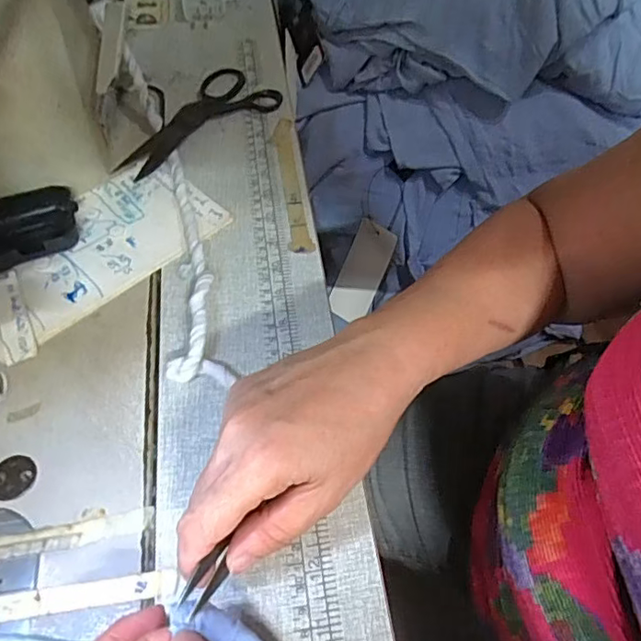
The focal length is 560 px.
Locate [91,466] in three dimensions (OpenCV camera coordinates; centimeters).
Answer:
(-12.7, 8.2, 31.8)

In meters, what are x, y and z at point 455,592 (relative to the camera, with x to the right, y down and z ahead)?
(0.121, 0.242, 0.487)

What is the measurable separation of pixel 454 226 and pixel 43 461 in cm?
43.0

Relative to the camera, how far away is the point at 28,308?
14.85 inches

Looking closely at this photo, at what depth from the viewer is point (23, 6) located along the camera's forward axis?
0.342 meters

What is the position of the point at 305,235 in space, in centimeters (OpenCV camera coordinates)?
(-1.0, -6.3, 41.9)

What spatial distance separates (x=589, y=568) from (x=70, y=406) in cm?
30.7

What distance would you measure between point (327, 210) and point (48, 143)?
0.927 feet

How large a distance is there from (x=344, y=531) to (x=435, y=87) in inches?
17.72

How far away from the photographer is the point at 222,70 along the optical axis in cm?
53.6

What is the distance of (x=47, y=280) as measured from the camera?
394 mm

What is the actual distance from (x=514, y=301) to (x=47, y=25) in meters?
0.346

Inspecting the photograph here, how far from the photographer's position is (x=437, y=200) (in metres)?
0.573

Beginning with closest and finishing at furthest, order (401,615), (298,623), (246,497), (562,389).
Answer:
(246,497) < (298,623) < (562,389) < (401,615)

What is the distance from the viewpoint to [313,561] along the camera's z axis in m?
0.287

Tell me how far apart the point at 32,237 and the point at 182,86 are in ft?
0.699

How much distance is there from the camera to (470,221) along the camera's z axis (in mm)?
577

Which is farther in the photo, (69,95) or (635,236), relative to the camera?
(69,95)

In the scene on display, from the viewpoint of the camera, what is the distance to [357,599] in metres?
0.277

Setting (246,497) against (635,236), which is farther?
(635,236)

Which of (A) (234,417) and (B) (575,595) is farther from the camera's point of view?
(B) (575,595)

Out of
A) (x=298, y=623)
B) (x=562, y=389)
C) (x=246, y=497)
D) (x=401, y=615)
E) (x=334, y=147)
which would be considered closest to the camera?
(x=246, y=497)

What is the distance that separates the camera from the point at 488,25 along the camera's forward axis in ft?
1.719
